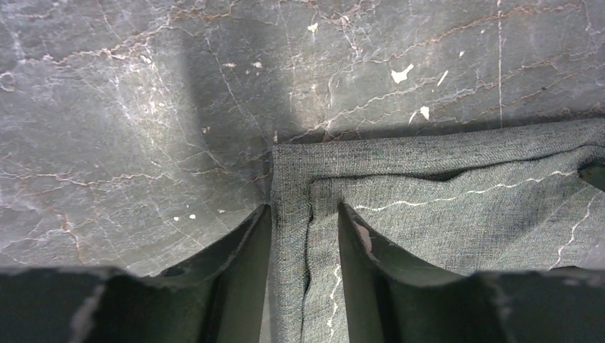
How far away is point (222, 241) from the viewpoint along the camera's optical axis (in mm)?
97

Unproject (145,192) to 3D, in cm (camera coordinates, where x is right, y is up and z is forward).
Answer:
(-7.2, -0.9, 13.7)

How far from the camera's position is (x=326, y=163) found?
5.62 inches

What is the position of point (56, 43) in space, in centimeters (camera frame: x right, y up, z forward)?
(-8.5, 4.3, 10.3)

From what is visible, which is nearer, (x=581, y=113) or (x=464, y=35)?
(x=464, y=35)

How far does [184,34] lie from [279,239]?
0.328ft

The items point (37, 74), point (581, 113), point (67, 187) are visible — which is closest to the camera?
point (37, 74)

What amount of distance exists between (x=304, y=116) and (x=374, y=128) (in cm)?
3.6

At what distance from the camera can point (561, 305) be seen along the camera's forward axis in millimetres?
31

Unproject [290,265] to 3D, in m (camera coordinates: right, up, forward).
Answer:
(-0.009, -0.049, 0.164)

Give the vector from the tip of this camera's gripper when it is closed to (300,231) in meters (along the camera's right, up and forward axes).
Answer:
(-0.002, -0.012, 0.008)

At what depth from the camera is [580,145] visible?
0.178 metres

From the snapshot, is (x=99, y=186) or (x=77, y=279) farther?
(x=99, y=186)

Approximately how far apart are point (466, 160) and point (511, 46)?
0.058 metres

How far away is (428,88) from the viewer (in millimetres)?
147

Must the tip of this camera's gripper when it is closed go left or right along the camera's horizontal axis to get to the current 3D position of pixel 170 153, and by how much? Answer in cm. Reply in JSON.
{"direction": "left", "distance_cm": 5.6}

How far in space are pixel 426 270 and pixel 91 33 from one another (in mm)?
128

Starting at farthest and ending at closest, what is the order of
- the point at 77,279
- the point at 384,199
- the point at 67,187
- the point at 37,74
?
the point at 384,199 → the point at 67,187 → the point at 37,74 → the point at 77,279

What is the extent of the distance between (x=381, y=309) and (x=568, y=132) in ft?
0.575

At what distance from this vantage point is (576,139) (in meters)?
0.173

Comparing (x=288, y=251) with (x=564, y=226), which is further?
(x=564, y=226)

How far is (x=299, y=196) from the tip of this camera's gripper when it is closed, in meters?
0.007

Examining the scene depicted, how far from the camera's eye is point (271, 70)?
4.92 inches

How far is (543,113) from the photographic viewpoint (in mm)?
173

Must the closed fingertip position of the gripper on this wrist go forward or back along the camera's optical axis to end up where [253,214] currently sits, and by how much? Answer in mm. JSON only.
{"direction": "back", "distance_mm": 23}

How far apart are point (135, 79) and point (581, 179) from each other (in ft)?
0.846

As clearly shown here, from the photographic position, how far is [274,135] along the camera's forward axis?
0.456ft
